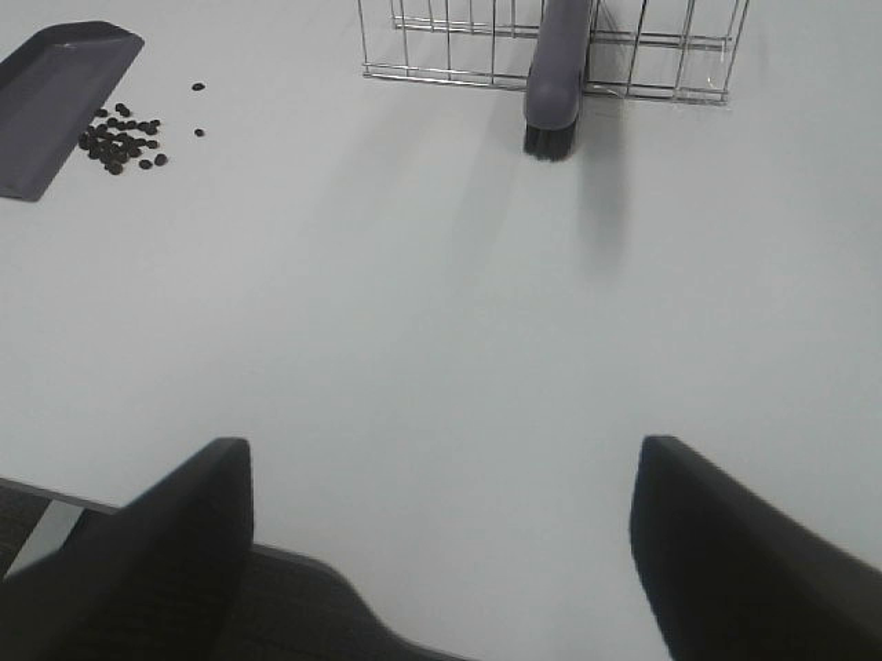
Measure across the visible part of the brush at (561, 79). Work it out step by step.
True size ~ 2.8 cm
Opposite edges: (527, 74), (582, 82)
Size in pixels = sqrt((582 - 527)**2 + (82 - 74)**2) = 56 px
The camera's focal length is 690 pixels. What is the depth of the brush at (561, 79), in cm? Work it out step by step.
Distance from the camera = focal length * true size / size in pixels = 690 * 2.8 / 56 = 34.5 cm
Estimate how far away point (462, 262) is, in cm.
45.6
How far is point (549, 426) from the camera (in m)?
0.378
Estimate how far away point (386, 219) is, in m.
0.486
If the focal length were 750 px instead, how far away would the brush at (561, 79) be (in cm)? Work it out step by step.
Distance from the camera = focal length * true size / size in pixels = 750 * 2.8 / 56 = 37.5 cm
